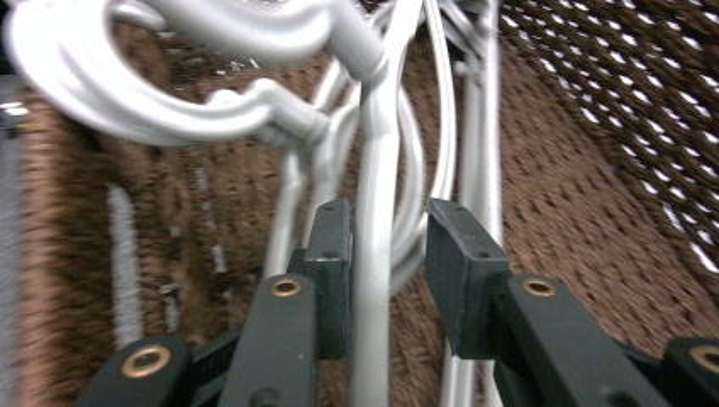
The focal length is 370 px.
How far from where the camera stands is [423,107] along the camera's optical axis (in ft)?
0.825

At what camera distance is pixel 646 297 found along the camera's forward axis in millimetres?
190

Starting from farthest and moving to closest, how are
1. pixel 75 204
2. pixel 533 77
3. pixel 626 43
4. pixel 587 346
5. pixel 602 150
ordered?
pixel 533 77
pixel 602 150
pixel 626 43
pixel 75 204
pixel 587 346

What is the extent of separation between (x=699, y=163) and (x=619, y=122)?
46 millimetres

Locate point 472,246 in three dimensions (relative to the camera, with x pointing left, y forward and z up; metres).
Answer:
(-0.025, 0.082, -0.010)

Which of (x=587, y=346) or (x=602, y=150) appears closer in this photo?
(x=587, y=346)

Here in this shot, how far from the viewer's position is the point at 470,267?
7.8cm

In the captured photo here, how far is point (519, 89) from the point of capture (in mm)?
260

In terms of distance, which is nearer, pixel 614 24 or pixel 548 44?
pixel 614 24

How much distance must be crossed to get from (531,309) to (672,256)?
0.644ft

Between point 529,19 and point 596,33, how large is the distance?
0.051 m

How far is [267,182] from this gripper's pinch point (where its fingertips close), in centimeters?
13.1

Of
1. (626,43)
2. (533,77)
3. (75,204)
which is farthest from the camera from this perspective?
(533,77)

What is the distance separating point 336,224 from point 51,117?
91 mm

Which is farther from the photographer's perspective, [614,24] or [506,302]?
[614,24]

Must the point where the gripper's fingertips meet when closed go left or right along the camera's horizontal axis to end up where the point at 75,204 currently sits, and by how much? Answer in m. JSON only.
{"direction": "left", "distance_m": 0.092}

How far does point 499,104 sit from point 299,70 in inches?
5.72

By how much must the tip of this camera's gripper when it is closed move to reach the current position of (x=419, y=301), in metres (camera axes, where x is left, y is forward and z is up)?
(-0.022, 0.077, -0.043)

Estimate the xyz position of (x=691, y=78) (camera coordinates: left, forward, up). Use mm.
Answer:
(-164, 181, 62)

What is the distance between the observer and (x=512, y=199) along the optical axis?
0.221 metres

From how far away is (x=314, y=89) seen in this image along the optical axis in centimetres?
26.2

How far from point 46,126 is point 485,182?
0.632 feet

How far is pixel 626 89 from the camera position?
8.29 inches

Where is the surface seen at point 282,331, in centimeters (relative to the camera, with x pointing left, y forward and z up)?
(1.3, 6.1, -2.1)

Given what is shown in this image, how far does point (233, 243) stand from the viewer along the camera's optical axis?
0.204m

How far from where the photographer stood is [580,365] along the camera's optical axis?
5.3cm

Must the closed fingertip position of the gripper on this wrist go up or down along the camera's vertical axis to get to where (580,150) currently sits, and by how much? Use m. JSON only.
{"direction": "up", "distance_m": 0.042}
